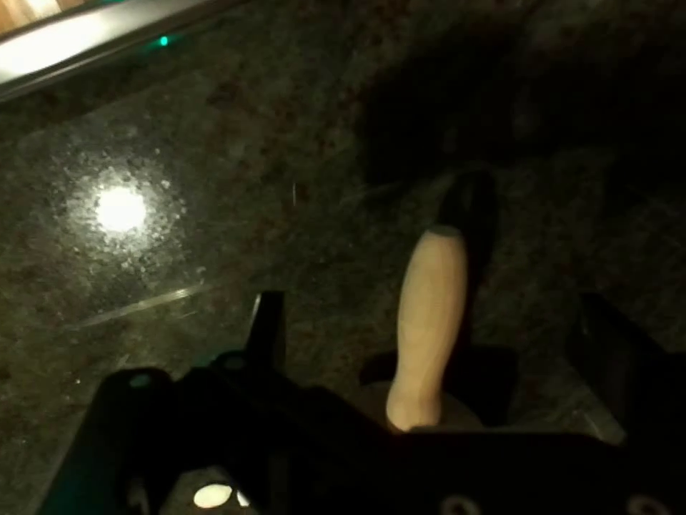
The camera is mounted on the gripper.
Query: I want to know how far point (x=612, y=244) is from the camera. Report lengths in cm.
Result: 21.6
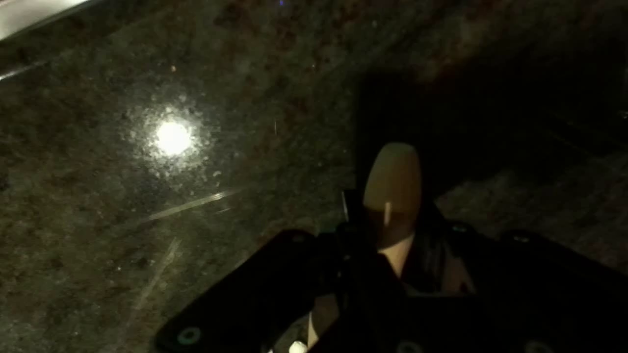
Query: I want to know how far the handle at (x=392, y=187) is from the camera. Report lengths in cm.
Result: 14.3
